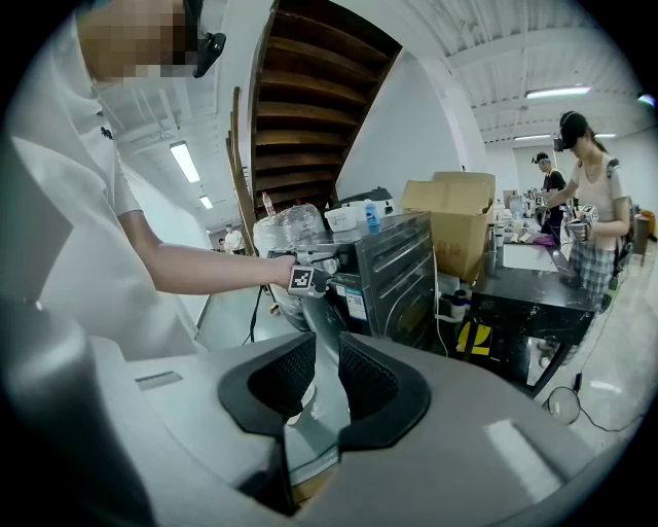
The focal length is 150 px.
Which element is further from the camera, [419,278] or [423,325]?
[423,325]

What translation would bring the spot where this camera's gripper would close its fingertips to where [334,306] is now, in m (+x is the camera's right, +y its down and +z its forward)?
(0.025, 0.115, 0.425)

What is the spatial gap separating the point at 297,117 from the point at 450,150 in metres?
1.449

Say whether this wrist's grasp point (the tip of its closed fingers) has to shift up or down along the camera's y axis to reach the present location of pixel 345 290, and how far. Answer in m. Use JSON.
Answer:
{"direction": "down", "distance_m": 0.050}

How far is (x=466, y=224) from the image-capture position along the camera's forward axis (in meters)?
0.691

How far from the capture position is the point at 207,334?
1598mm

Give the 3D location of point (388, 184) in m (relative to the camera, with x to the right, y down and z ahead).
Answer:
(0.686, -0.863, 1.666)

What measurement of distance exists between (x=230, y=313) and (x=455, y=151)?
10.997 ft

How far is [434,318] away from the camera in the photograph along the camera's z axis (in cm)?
79.9

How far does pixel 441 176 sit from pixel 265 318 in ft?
8.019

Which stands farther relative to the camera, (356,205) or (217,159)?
(217,159)

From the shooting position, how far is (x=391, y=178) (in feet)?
5.259

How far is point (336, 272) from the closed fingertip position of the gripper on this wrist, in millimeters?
372

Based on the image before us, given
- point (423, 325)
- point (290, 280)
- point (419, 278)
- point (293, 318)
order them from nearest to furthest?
1. point (290, 280)
2. point (419, 278)
3. point (423, 325)
4. point (293, 318)

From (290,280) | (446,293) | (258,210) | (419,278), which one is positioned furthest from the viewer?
(258,210)

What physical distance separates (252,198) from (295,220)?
3.046ft

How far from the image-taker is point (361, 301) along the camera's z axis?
1.462ft

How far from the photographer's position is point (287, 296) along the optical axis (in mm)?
1295

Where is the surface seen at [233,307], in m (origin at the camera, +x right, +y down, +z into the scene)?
(-1.548, 0.793, 2.224)

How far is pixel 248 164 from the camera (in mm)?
1334

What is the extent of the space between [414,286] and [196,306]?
295.8 centimetres

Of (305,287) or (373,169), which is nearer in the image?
(305,287)

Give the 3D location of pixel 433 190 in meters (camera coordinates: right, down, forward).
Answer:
(0.684, -0.444, 0.869)

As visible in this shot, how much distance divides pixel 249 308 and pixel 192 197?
315.9cm

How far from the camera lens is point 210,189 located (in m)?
3.038

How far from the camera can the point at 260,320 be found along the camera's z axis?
171.4 centimetres

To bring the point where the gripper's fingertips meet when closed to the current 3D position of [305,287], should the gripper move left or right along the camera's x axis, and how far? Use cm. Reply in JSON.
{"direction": "left", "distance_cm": 4.7}
